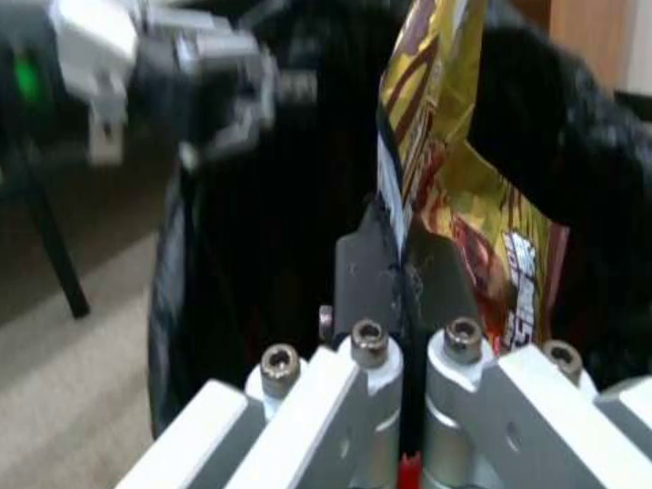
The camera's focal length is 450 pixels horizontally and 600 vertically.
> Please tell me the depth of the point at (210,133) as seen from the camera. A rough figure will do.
21 centimeters.
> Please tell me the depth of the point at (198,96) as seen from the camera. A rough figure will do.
20 centimeters.
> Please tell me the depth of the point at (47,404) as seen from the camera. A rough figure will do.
62 centimeters.
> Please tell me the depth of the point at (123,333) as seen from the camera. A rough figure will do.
70 centimeters.
